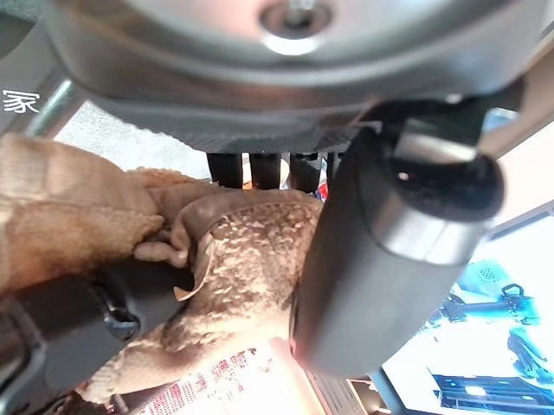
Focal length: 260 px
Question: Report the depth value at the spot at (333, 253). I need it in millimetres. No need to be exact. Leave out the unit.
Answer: 63

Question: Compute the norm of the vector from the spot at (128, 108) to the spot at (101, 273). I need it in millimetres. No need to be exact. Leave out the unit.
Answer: 67

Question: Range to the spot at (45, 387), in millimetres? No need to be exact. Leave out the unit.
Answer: 77

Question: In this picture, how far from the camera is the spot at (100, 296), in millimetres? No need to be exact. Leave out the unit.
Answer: 93

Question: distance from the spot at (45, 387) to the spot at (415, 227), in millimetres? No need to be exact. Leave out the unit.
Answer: 113

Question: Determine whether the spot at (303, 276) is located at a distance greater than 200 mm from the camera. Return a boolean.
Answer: false

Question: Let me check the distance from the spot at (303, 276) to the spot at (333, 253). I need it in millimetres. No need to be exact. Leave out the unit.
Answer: 21

